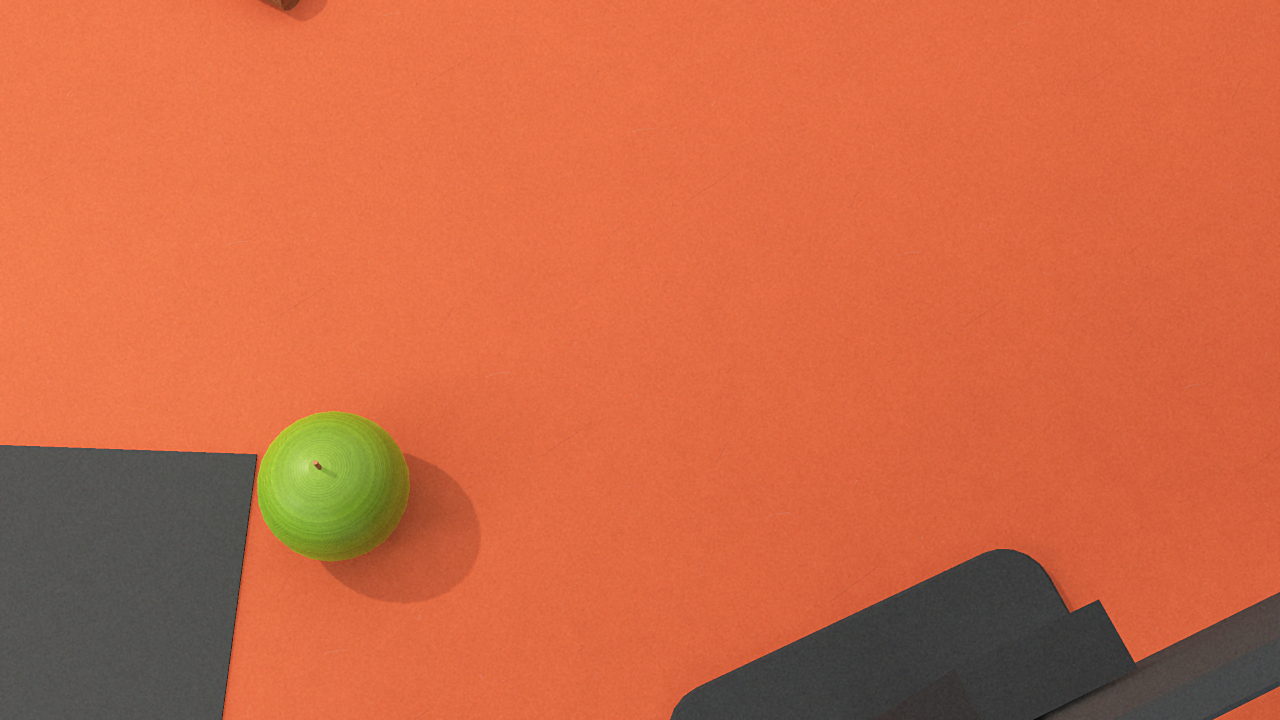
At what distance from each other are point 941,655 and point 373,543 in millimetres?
298

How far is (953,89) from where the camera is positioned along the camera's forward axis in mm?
859

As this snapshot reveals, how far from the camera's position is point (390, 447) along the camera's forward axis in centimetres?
72.9

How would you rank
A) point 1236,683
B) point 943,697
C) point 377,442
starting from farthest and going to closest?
point 377,442 > point 943,697 > point 1236,683

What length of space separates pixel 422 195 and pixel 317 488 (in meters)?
0.210

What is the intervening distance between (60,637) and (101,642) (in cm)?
2.2

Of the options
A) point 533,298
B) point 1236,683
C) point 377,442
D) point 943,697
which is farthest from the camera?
point 533,298

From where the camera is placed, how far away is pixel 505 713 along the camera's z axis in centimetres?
73.5

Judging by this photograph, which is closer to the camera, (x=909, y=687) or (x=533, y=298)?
(x=909, y=687)

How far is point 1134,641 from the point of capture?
0.747 metres

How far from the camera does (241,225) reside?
2.719 ft

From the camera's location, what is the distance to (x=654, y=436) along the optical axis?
0.785 meters

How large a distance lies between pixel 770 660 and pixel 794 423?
0.133m

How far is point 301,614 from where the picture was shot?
753 mm

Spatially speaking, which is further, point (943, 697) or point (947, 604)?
point (947, 604)

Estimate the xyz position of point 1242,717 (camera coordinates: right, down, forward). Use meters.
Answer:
(0.311, 0.185, 0.734)

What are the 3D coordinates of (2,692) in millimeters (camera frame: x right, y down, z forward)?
(-331, 173, 737)

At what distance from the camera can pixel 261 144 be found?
84.7cm

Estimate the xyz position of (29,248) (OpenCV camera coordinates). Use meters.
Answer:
(-0.354, -0.065, 0.824)

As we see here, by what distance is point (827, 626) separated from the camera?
0.742 m

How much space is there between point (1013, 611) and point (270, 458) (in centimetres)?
39.1

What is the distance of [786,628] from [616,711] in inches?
3.90
